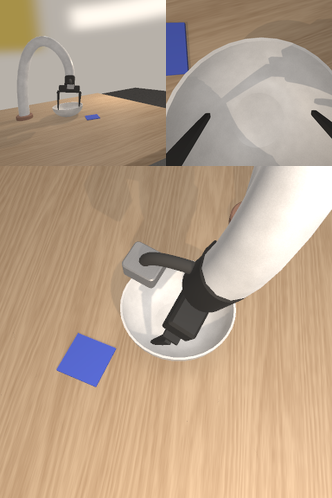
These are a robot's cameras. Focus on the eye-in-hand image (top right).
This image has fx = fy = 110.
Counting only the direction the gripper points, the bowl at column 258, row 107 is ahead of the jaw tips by 2.3 cm.
